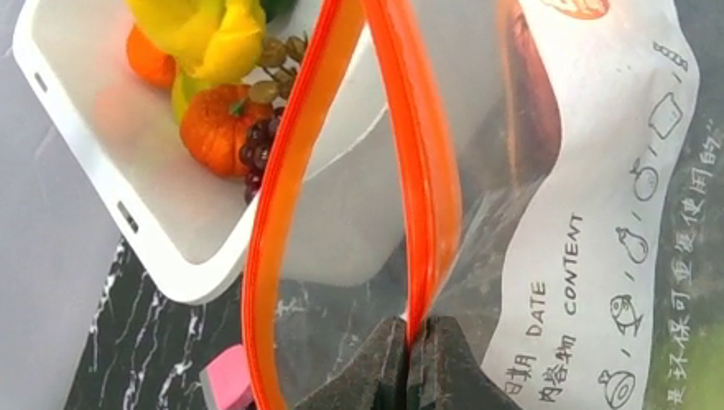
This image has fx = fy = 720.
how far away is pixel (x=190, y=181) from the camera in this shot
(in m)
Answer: about 0.536 metres
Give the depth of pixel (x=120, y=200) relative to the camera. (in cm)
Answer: about 47.8 centimetres
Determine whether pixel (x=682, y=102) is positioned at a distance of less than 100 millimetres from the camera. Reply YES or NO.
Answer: NO
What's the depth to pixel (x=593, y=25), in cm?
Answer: about 17.6 centimetres
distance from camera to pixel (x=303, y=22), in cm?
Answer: about 64.0 centimetres
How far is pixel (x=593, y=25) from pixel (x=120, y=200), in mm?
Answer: about 370 millimetres
